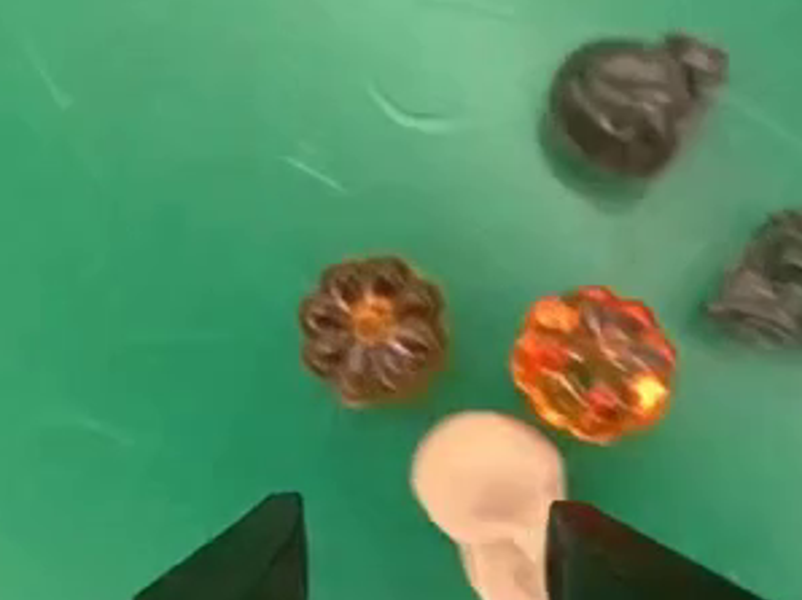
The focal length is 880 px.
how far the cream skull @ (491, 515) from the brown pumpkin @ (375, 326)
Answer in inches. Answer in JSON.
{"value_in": 1.2}
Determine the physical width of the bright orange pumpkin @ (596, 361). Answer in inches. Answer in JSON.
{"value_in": 0.8}
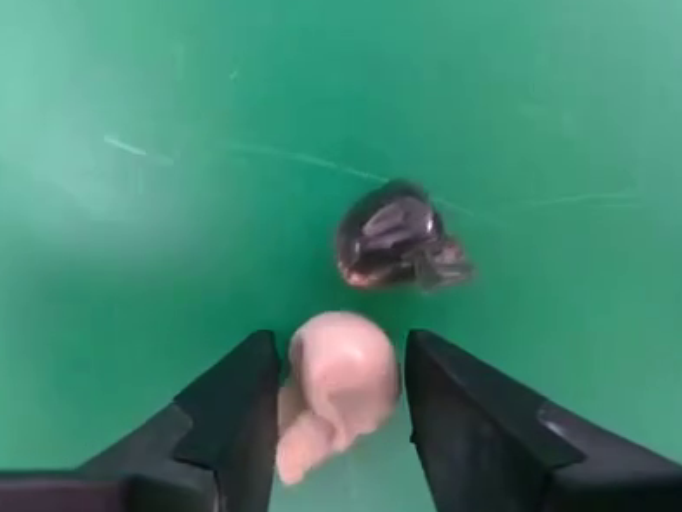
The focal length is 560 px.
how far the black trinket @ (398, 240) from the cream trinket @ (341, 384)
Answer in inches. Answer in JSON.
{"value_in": 1.1}
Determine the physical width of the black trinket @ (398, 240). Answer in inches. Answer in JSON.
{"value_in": 0.8}
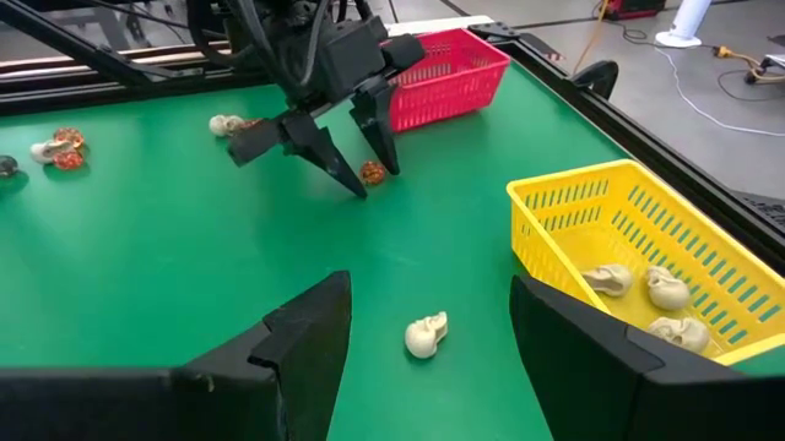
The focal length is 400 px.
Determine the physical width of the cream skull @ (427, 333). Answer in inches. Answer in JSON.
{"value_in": 1.1}
